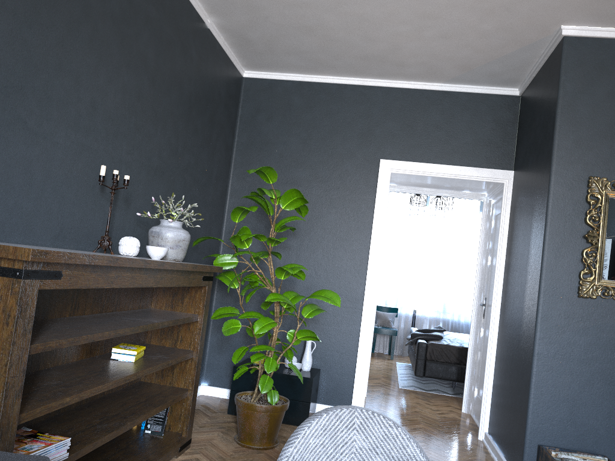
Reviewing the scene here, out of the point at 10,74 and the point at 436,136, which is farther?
the point at 436,136

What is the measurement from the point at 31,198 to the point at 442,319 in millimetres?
7617

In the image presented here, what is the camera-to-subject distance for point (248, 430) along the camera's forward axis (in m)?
3.52

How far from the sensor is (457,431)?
4.61 metres

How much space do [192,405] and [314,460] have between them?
2024 mm

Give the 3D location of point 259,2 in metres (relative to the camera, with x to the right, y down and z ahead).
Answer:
(-0.33, -1.63, 3.65)

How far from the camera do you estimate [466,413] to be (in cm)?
531

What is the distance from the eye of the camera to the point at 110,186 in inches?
114

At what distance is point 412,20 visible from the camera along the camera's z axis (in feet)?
12.0

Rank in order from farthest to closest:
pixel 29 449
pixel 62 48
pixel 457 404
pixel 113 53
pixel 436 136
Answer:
pixel 457 404, pixel 436 136, pixel 113 53, pixel 62 48, pixel 29 449

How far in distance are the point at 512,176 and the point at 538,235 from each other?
1121 millimetres

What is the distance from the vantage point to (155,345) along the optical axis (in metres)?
3.44

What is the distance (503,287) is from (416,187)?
1.57 metres

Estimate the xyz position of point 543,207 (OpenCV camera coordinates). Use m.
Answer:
(1.56, -0.21, 3.52)

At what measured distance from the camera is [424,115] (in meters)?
4.72

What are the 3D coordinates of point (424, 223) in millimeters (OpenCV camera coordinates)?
(2093, -276, 9542)

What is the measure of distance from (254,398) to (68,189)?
1.94 metres

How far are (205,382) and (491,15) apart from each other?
3733 mm

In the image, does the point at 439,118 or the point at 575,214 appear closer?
the point at 575,214

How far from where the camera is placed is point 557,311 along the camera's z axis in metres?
3.36

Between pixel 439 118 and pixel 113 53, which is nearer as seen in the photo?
pixel 113 53

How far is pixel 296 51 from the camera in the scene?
441 centimetres

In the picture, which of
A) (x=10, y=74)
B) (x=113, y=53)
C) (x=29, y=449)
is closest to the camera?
(x=29, y=449)
